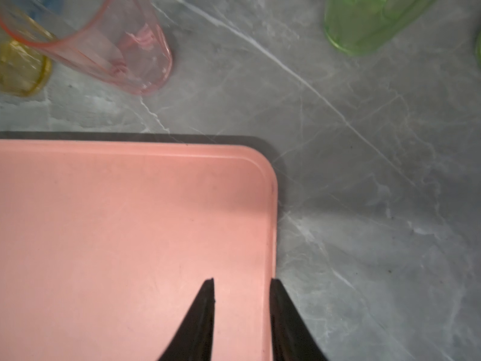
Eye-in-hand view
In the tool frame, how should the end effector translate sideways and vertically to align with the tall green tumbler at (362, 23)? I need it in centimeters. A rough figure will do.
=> It's 9 centimeters right and 11 centimeters up.
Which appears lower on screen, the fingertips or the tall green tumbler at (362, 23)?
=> In the photo, the fingertips appear lower than the tall green tumbler at (362, 23).
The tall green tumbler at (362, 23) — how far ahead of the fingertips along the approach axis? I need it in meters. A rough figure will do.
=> Around 0.11 meters forward.
